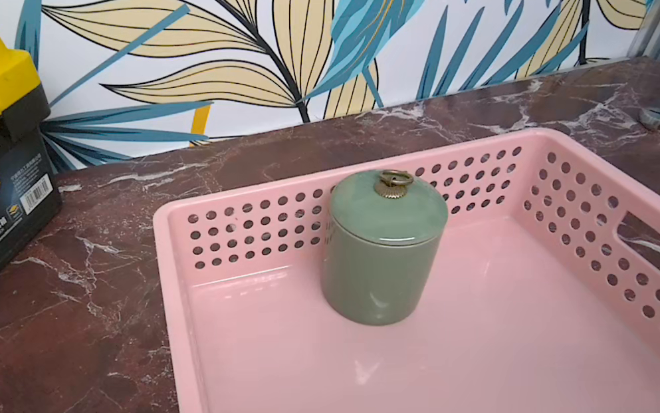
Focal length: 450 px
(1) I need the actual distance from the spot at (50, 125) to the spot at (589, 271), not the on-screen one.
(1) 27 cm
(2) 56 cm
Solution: 2
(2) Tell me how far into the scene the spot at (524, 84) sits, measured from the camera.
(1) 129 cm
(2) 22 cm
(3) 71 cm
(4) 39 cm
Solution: 3
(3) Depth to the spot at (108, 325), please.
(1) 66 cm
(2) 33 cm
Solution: 2
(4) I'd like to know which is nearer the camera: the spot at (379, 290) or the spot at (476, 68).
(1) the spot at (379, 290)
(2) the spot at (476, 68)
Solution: 1
